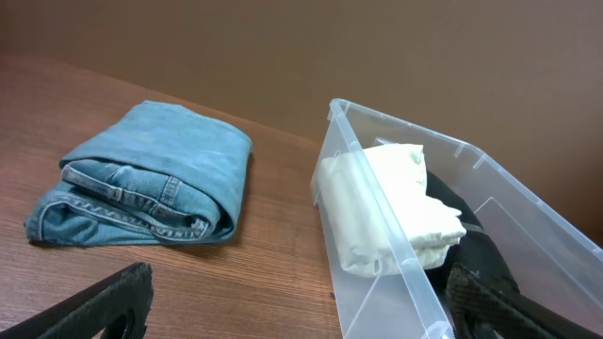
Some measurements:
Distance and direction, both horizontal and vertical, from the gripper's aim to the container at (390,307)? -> Correction is 62 millimetres right and 109 millimetres down.
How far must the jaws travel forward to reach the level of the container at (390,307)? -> 79 millimetres or so.
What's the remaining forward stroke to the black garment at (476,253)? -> I'd say 190 millimetres.
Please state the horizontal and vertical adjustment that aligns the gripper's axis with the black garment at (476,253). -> The gripper should go 191 millimetres right and 158 millimetres down.
